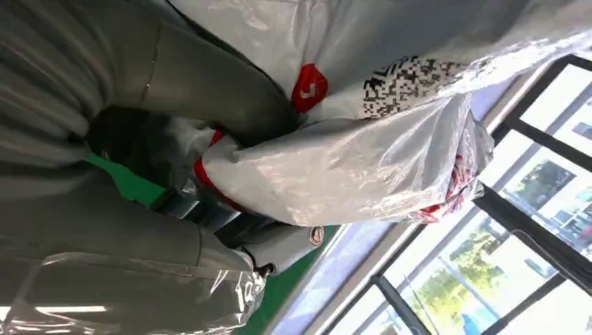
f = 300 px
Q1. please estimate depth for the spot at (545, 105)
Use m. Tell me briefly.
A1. Somewhere near 2.6 metres.

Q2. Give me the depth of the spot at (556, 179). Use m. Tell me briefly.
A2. 2.4 metres or so.

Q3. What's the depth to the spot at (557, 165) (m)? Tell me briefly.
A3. 2.4 metres from the camera.

